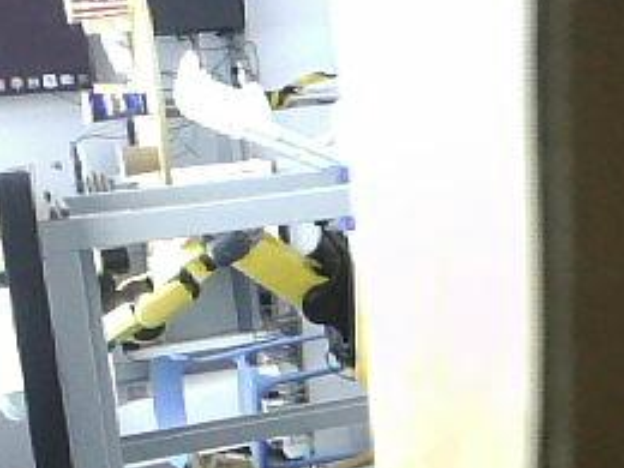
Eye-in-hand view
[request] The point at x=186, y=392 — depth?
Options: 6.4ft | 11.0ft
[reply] 11.0ft
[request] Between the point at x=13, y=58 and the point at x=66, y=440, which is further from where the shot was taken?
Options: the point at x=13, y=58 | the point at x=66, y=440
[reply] the point at x=13, y=58
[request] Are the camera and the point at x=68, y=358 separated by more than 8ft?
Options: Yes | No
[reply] No
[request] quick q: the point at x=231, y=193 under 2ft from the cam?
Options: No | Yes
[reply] No
